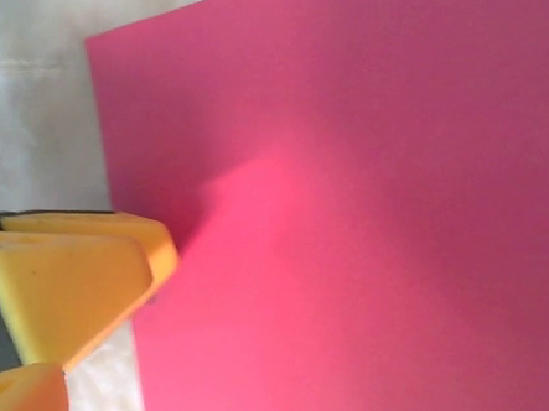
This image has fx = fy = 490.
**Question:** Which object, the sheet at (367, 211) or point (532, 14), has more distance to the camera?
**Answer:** sheet at (367, 211)

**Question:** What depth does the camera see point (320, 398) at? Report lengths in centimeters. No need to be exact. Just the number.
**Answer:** 15

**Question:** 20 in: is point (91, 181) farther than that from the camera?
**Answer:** no

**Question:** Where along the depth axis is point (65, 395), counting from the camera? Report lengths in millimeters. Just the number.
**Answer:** 91

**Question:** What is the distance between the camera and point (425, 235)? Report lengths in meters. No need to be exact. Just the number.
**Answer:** 0.12

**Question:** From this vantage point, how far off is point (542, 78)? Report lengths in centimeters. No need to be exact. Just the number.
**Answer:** 10

